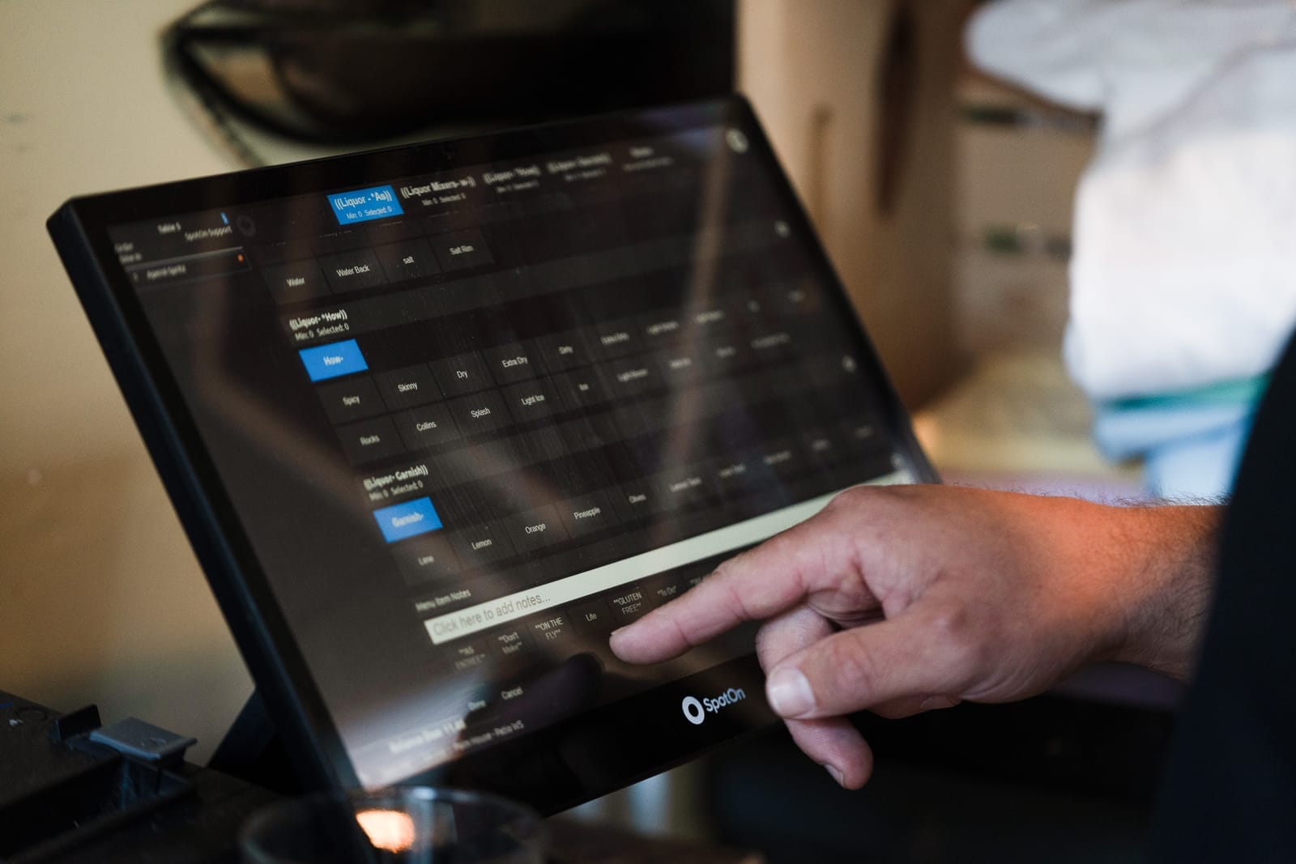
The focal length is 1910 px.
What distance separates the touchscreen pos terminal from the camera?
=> 72.5 centimeters.
